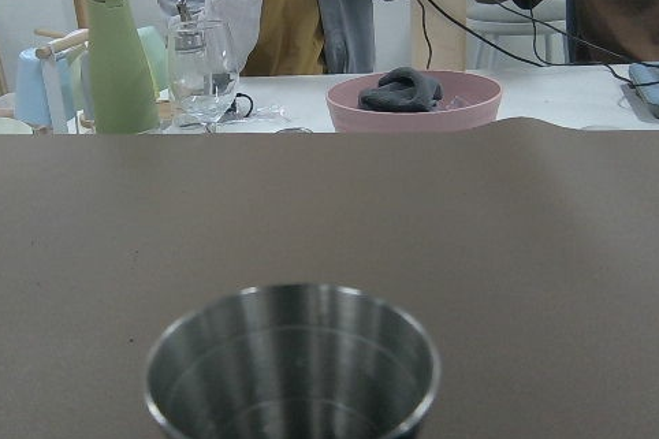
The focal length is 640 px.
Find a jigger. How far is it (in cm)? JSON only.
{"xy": [283, 386], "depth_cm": 12.6}
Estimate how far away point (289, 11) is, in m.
1.323
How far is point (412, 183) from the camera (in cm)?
45.7
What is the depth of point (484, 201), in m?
0.418
